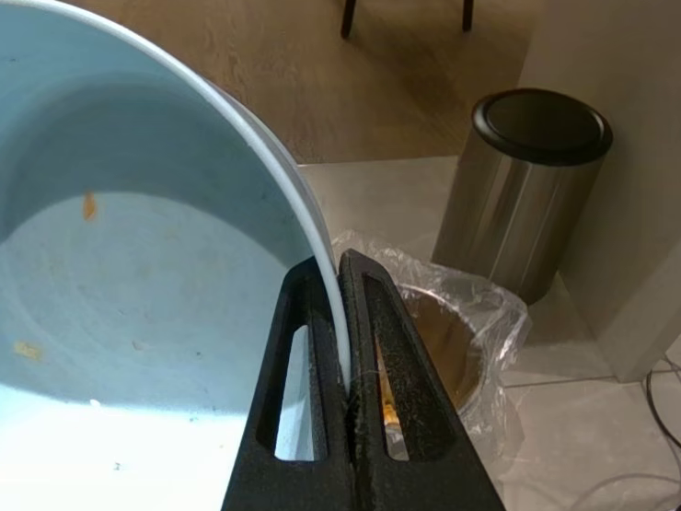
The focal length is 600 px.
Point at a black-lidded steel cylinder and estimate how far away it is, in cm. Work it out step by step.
Position in the image: (540, 136)
Opposite edges: (458, 161), (578, 213)
Size in the image = √((578 - 458)² + (213 - 161)²) = 131 px
Actual size ≈ 19.6 cm
Depth = focal length · actual size / size in the image = 600 · 19.6 / 131 = 89.8 cm
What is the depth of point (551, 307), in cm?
104.3
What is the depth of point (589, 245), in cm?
99.1
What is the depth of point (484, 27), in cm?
189.4
